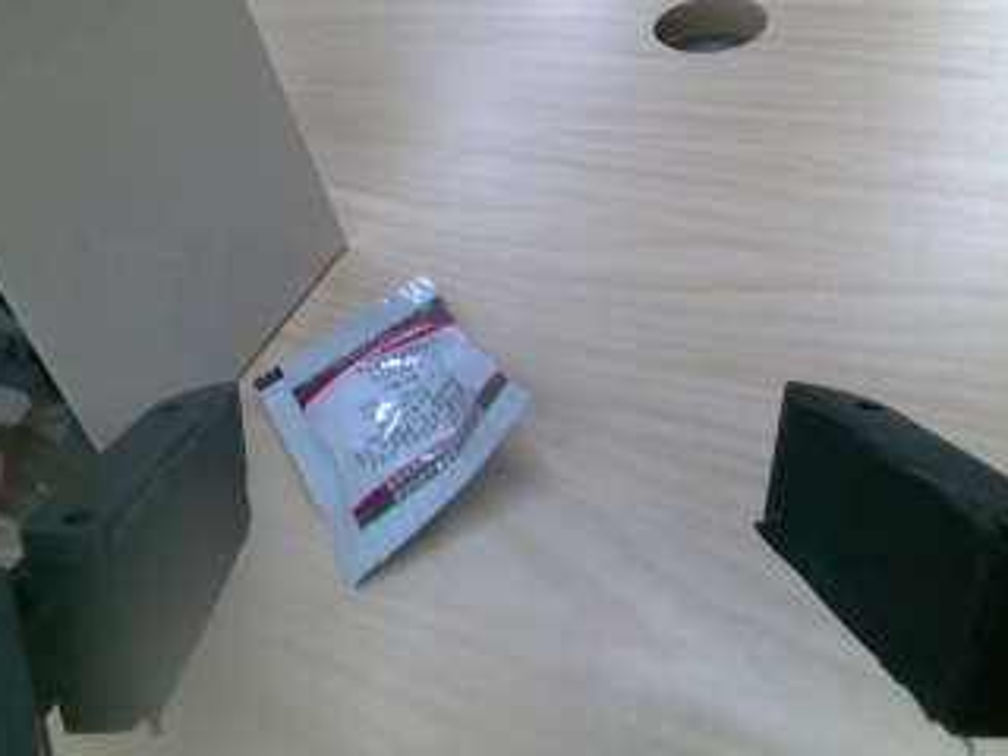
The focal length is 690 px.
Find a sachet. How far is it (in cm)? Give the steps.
Pixel: (401, 414)
Endpoints: (306, 480), (493, 363)
Size in pixels = √((493 - 306)² + (480 - 363)²) = 221 px
Physical size ≈ 6.7 cm
Distance from the camera = focal length × physical size / size in pixels = 690 × 6.7 / 221 = 20.9 cm
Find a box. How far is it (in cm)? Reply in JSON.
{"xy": [92, 190], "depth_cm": 17.5}
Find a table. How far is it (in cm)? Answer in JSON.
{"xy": [757, 237], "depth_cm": 23.0}
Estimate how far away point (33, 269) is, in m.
0.17
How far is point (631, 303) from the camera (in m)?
0.23
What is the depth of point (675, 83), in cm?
29.0
